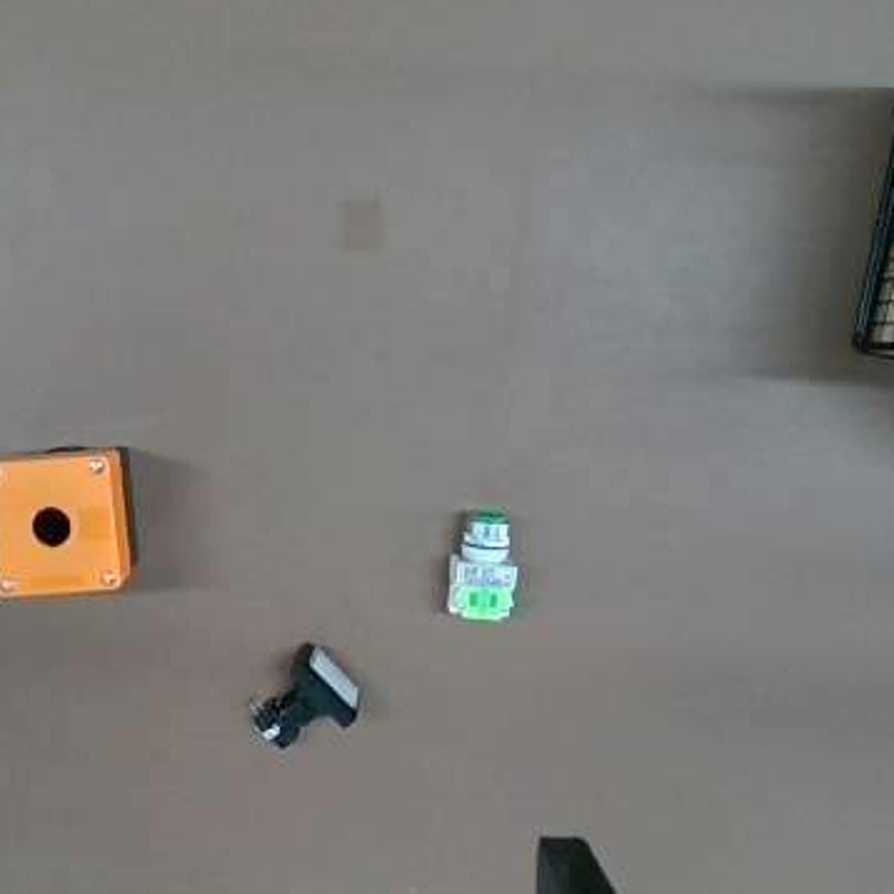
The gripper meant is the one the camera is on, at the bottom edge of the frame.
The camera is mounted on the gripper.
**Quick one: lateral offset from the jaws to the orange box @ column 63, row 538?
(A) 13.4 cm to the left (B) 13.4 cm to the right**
A

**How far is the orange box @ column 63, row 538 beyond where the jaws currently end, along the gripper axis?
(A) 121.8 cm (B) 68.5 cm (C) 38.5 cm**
C

